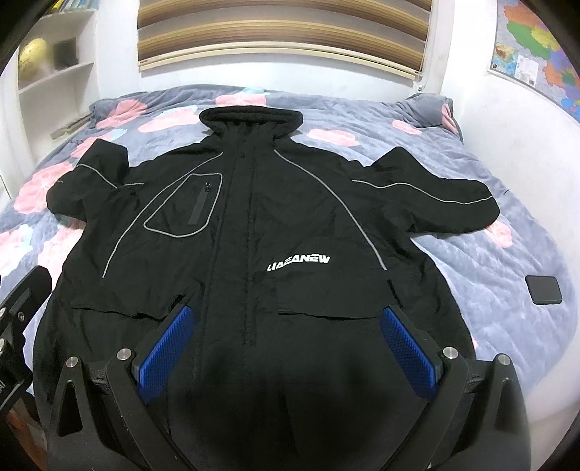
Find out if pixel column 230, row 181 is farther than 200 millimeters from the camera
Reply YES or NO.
YES.
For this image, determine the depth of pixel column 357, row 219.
33.7 centimeters.
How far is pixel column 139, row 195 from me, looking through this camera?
33.3 centimeters.
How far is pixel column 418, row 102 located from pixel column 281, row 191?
91.3 centimeters.
